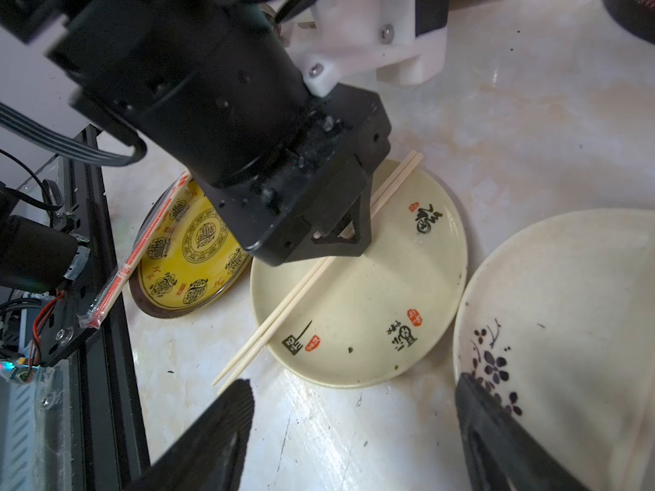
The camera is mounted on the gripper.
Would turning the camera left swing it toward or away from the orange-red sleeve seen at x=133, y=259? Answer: toward
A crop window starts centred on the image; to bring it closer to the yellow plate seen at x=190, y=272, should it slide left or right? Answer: left
